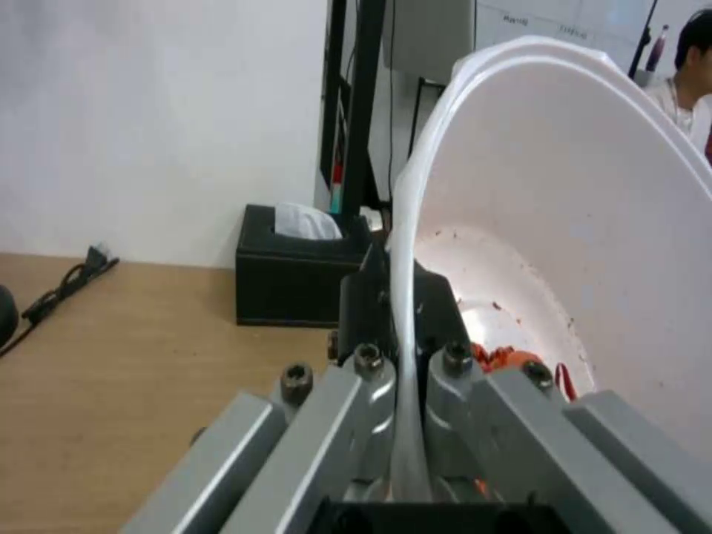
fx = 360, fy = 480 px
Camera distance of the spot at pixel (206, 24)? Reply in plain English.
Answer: Looks like 50.8 cm.
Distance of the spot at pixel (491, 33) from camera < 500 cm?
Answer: Yes.
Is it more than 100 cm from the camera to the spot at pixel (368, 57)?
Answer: No.
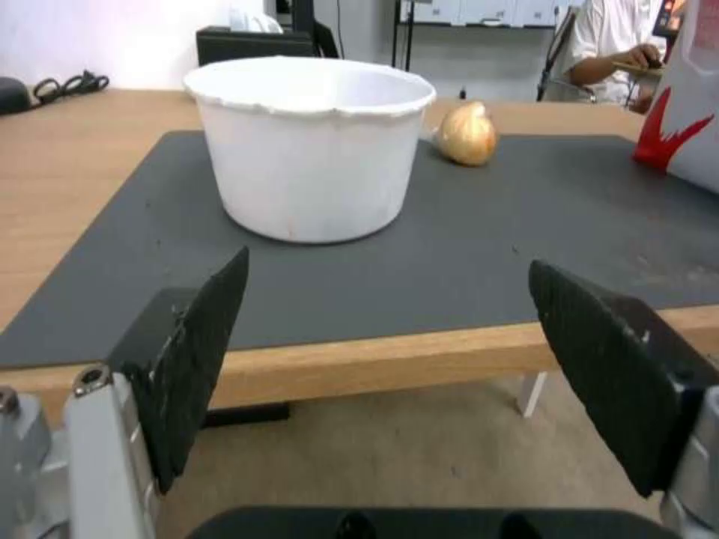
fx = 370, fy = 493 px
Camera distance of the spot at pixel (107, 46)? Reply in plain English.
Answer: Looks like 72.7 cm.
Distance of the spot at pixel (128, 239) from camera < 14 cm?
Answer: No.
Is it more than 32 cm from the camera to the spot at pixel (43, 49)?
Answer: Yes.
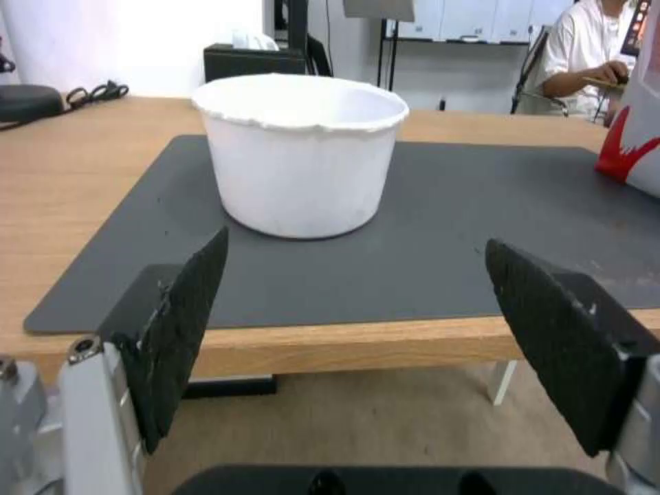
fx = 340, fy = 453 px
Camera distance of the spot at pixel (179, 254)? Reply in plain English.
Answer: Looks like 31.8 cm.
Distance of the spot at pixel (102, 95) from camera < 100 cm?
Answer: Yes.
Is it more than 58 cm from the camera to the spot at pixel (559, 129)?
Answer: Yes.
